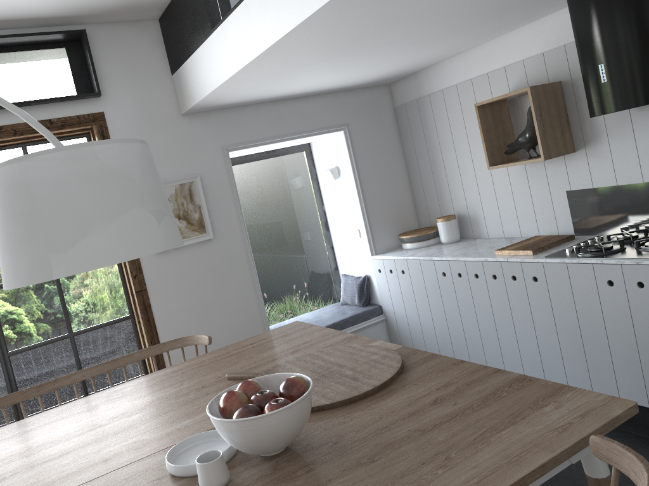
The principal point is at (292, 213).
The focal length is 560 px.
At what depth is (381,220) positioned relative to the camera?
4767 millimetres

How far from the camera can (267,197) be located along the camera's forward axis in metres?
4.95

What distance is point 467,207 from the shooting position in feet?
14.4

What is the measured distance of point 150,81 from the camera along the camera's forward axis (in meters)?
3.93

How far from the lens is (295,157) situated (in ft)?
16.7

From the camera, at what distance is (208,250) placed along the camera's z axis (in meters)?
4.05

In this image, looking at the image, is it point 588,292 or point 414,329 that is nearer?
point 588,292

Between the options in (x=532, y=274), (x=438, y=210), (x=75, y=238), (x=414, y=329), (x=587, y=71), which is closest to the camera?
(x=75, y=238)

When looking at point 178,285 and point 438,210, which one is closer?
point 178,285

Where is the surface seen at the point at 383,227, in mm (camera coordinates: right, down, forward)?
(780, 123, 4771)

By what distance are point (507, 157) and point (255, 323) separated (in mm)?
2150

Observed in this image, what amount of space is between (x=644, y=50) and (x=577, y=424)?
2.11 metres

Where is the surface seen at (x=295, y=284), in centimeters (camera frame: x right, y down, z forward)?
(3, 64, 503)

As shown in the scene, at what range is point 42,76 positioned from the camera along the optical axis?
3733 millimetres

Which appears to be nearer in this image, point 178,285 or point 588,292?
point 588,292

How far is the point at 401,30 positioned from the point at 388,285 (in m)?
2.25

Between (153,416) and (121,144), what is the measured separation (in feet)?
3.99

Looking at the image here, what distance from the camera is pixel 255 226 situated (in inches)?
192

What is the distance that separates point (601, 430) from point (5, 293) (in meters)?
3.40

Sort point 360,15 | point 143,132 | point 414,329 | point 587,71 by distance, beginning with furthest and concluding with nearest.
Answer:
point 414,329, point 143,132, point 587,71, point 360,15

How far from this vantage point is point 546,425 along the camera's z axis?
1.41 metres

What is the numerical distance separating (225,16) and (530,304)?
7.96 feet

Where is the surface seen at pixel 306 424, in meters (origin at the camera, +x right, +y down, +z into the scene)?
(0.05, 0.66, 1.73)
